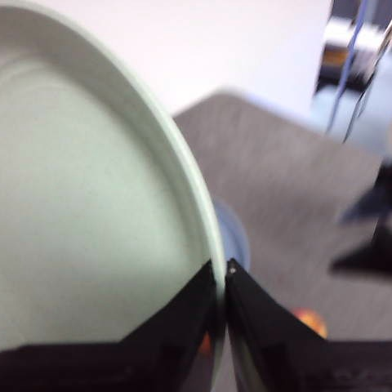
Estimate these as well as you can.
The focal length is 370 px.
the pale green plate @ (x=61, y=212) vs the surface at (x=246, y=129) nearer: the pale green plate @ (x=61, y=212)
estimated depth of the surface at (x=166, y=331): 8.4 cm
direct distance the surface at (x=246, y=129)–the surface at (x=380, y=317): 60.1 cm
